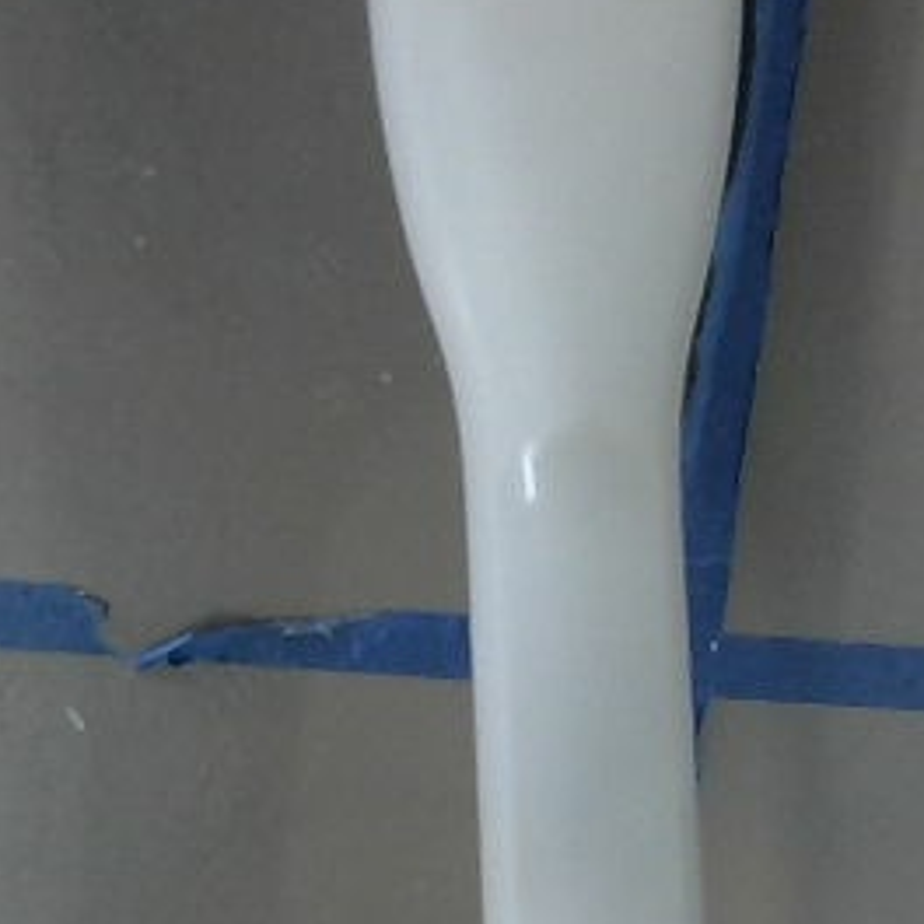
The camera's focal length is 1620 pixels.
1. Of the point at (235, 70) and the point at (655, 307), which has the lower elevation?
point at (235, 70)
